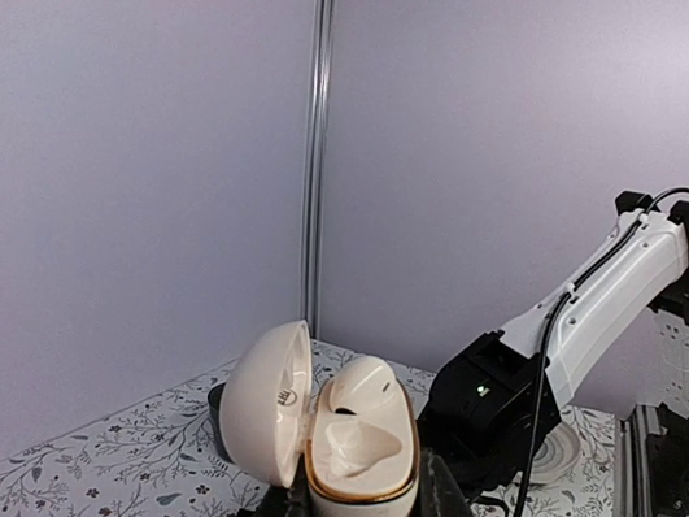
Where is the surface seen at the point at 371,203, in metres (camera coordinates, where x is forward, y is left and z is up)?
(0.907, -0.056, 0.114)

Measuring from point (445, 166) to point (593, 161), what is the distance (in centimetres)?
27.7

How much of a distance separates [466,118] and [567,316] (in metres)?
0.580

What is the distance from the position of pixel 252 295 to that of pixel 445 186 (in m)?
0.434

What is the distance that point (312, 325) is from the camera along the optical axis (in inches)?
40.65

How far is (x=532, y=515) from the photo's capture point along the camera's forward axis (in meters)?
0.446

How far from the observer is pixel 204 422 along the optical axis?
624 millimetres

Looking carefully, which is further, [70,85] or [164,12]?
[164,12]

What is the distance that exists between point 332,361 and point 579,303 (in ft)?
2.111

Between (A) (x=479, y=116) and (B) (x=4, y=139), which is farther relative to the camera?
(A) (x=479, y=116)

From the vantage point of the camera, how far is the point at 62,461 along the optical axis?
0.477 metres

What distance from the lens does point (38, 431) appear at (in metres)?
0.496

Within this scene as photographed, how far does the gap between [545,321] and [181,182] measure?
1.925 ft

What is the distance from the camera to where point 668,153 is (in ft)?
1.926

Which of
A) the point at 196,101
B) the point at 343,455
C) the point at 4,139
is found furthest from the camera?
the point at 196,101

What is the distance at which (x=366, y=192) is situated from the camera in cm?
90.9

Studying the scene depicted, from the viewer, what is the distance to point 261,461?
71mm

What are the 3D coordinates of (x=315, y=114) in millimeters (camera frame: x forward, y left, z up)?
(926, 63, 311)

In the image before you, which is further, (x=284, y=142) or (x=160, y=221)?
(x=284, y=142)

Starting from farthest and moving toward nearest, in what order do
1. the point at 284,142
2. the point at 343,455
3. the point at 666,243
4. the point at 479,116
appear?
the point at 284,142 → the point at 479,116 → the point at 666,243 → the point at 343,455

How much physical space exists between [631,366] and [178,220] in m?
0.841

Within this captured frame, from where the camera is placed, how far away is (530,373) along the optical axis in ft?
0.854

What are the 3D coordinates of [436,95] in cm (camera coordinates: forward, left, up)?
(79.3, -17.5, 31.1)
